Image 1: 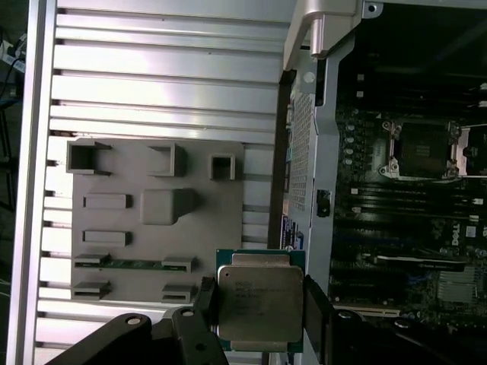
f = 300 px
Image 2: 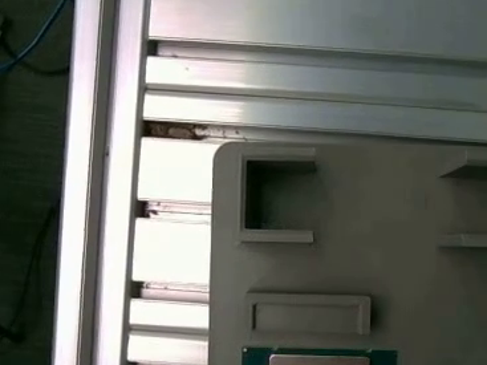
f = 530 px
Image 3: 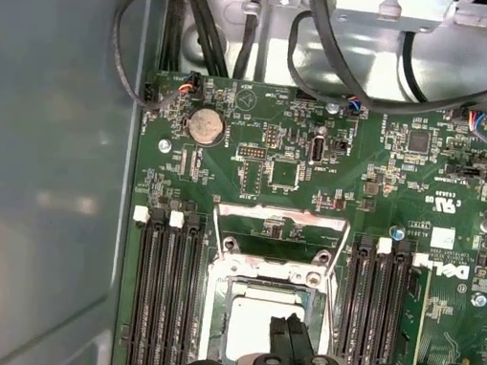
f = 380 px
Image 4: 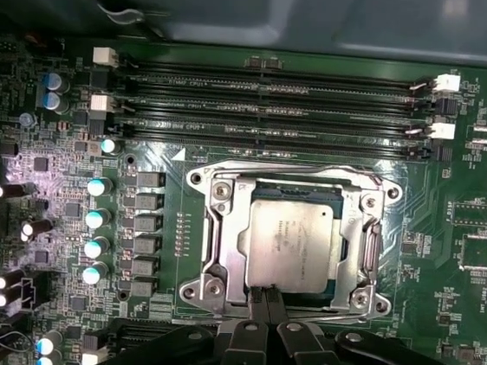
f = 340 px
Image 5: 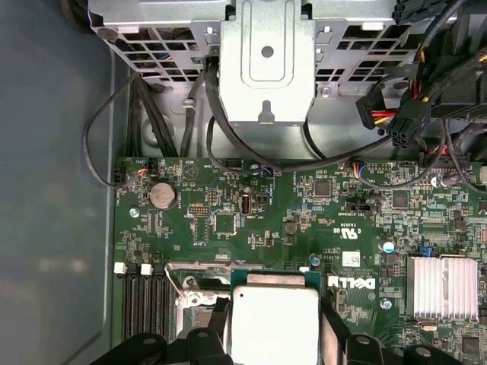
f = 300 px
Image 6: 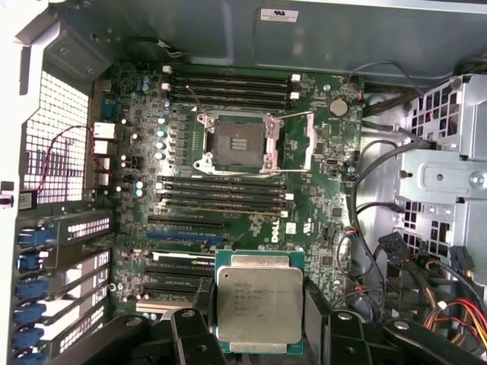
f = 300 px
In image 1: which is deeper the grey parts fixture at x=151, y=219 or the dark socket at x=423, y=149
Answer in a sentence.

Measured from the camera, the farther of the grey parts fixture at x=151, y=219 and the dark socket at x=423, y=149 is the dark socket.

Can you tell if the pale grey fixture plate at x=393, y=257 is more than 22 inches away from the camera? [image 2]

No

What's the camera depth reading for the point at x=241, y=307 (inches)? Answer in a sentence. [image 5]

The point at x=241, y=307 has a depth from the camera of 5.7 inches.

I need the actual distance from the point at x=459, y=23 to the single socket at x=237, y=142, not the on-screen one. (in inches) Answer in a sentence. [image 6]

The distance separating the point at x=459, y=23 and the single socket at x=237, y=142 is roughly 9.0 inches.

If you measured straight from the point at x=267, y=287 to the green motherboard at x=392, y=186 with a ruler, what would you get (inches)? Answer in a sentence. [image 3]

Measured point to point, the point at x=267, y=287 and the green motherboard at x=392, y=186 are 3.7 inches apart.

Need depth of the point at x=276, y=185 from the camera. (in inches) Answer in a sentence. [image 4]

The camera sees the point at x=276, y=185 at a depth of 6.5 inches.

